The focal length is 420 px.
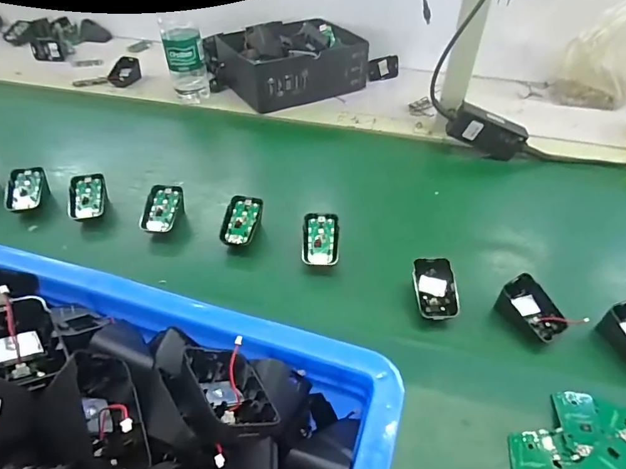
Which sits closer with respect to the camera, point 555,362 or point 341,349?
point 341,349

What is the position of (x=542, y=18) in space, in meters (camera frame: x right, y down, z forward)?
(0.445, -0.418, 0.815)

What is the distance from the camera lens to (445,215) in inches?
30.05

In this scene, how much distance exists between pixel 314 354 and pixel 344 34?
78.6cm

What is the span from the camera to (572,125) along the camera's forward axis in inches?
30.15

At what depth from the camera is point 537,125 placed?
766 millimetres

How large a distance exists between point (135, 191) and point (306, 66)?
37.6 cm

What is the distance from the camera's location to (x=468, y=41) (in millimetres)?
611

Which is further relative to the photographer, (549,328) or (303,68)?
(303,68)

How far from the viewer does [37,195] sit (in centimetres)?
59.4

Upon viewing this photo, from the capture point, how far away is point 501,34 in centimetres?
86.4

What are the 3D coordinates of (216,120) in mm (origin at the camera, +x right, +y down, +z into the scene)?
(-176, -208, 767)

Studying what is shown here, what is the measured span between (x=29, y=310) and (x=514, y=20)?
0.944 m

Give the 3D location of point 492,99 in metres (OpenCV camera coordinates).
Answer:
(0.354, -0.266, 0.828)

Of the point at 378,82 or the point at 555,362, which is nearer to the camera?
the point at 555,362

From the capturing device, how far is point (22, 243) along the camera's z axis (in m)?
0.544

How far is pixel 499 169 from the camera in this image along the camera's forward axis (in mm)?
714

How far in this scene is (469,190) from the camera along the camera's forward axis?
2.448 feet

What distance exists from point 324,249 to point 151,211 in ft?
0.763

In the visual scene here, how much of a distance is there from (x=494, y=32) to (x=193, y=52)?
60.1 centimetres

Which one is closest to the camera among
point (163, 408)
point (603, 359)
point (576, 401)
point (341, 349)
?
point (163, 408)

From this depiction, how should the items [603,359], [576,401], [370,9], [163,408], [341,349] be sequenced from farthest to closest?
[370,9]
[603,359]
[576,401]
[341,349]
[163,408]

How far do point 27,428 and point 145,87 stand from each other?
0.779 metres
